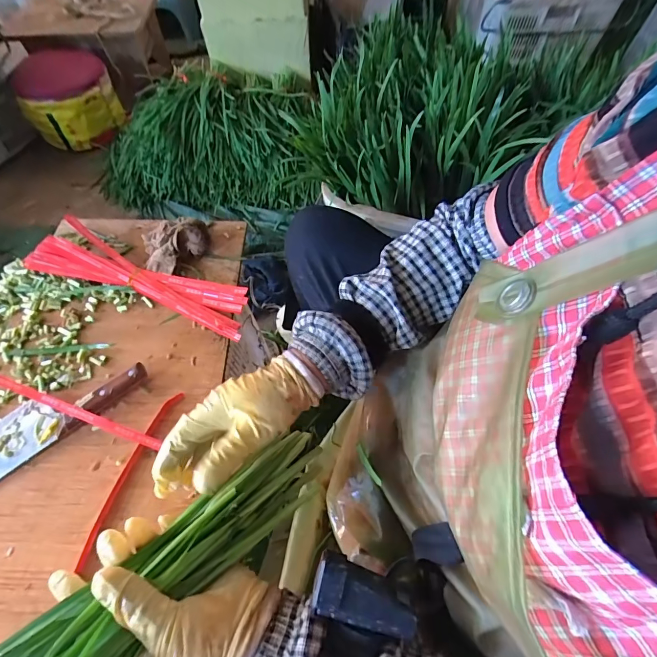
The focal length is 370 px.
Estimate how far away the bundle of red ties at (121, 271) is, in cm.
57.4
